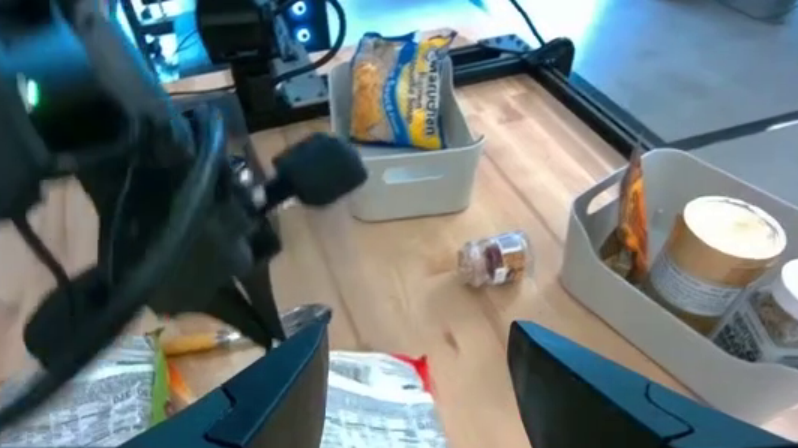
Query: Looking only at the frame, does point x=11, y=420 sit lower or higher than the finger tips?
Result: Lower.
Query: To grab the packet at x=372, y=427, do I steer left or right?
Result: Left.
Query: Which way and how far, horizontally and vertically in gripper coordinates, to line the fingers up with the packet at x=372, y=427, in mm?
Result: 18 mm to the left; 152 mm down.
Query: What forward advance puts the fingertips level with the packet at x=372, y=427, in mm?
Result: Roughly 162 mm.
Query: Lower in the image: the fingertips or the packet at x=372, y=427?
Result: The packet at x=372, y=427.
